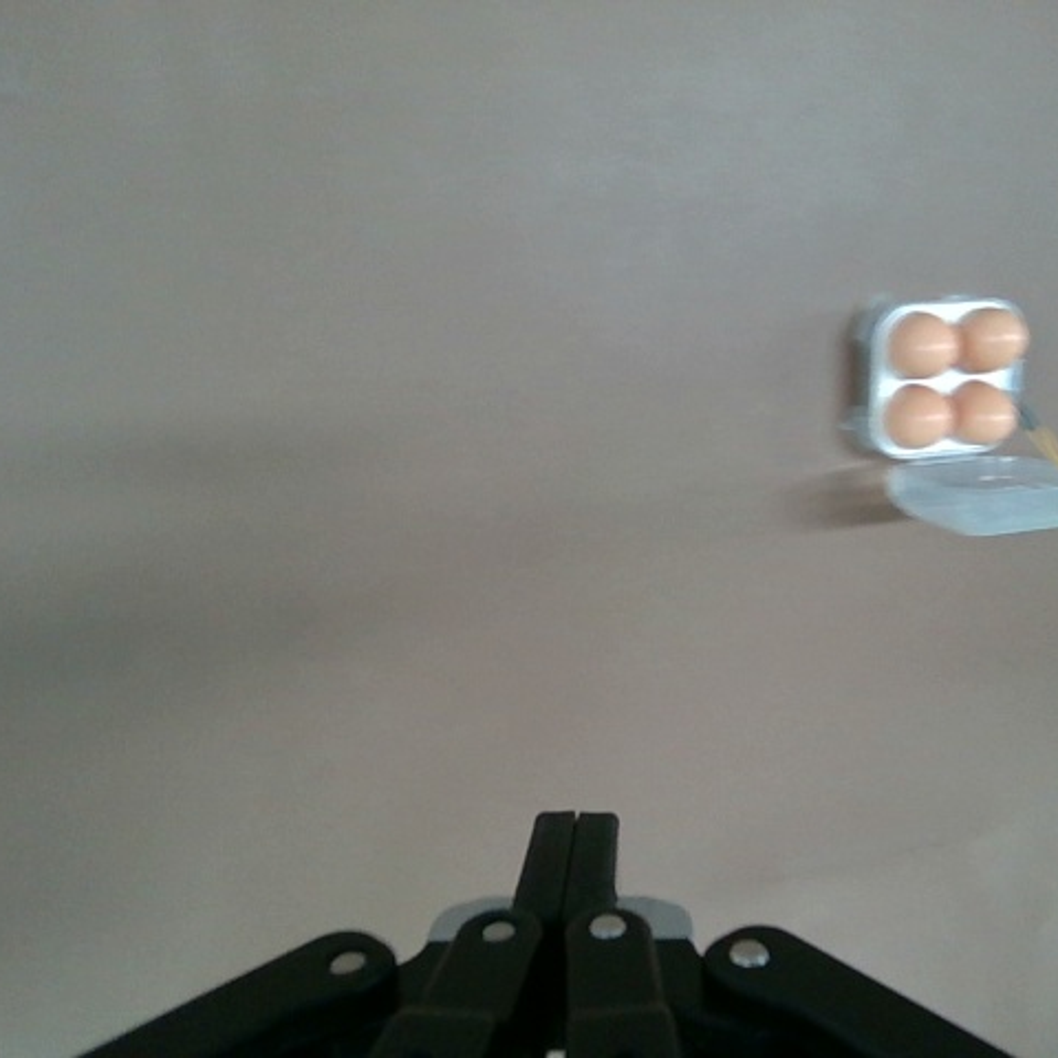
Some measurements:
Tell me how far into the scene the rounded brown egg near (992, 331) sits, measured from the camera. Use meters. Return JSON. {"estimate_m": 0.529}
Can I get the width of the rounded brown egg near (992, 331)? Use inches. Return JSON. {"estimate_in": 1.6}
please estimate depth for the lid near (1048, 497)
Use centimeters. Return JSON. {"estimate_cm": 49.3}
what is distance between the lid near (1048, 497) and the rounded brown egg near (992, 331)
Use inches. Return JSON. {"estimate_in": 4.4}
